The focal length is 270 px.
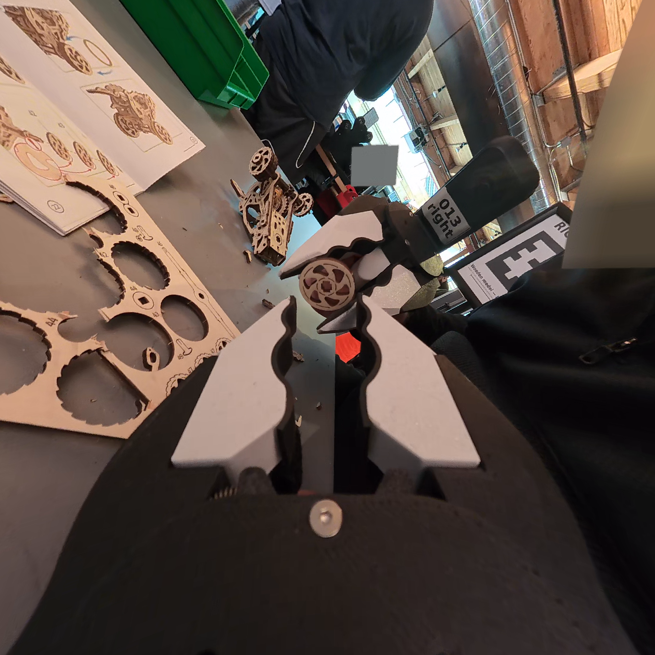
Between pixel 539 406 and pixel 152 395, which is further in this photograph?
pixel 539 406

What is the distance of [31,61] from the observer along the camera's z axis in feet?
0.531

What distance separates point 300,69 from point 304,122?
17.2cm

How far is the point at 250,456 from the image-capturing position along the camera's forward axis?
6.5cm

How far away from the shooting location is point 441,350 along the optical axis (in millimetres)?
301

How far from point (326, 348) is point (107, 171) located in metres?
0.252

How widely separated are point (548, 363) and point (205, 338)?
275mm

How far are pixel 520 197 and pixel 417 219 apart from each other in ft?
0.257

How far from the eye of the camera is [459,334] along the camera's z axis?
324 millimetres

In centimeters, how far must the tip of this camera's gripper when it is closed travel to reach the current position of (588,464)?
19.1

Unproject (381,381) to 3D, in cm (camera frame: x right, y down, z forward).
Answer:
(1.6, 1.6, 8.3)

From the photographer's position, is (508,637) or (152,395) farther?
(152,395)

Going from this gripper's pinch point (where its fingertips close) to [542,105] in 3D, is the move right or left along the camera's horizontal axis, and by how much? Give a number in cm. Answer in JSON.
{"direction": "right", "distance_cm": 252.1}

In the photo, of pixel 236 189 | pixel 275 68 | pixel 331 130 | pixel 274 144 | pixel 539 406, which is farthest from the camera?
pixel 331 130

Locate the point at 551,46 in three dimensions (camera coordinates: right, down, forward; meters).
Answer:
(2.401, -3.019, 2.950)

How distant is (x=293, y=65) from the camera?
1079 millimetres

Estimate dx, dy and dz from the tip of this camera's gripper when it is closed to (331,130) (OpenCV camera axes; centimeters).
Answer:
(2.3, -116.8, 149.7)

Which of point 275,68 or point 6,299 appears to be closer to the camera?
point 6,299

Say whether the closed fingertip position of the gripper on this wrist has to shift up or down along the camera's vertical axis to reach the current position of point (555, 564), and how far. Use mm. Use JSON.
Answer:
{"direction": "down", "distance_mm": 56}

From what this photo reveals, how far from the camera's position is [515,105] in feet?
9.944

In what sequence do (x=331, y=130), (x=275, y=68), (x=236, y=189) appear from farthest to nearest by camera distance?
(x=331, y=130) > (x=275, y=68) > (x=236, y=189)

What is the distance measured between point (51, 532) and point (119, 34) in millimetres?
469

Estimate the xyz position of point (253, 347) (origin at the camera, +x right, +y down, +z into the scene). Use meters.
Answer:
(-0.026, 0.007, 0.097)

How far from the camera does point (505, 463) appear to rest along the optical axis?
62 millimetres

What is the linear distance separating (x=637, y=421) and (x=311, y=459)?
0.684ft

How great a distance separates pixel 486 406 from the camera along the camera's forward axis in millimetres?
75

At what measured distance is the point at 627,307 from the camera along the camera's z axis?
21.6cm
